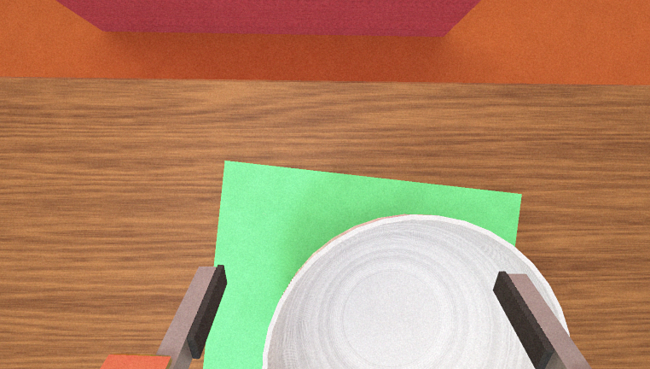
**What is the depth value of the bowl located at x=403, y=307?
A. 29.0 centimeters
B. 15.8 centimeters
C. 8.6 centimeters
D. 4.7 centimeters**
A. 29.0 centimeters

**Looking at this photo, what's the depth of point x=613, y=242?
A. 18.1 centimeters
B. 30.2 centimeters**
B. 30.2 centimeters

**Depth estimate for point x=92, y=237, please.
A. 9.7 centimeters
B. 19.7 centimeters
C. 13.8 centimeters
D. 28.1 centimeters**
D. 28.1 centimeters

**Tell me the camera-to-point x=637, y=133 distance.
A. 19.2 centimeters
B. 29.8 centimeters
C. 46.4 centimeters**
B. 29.8 centimeters

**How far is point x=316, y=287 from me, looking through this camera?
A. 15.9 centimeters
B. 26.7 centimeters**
B. 26.7 centimeters

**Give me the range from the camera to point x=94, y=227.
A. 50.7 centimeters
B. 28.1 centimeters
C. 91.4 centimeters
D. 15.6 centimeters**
B. 28.1 centimeters

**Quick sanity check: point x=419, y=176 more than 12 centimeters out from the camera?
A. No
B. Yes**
B. Yes

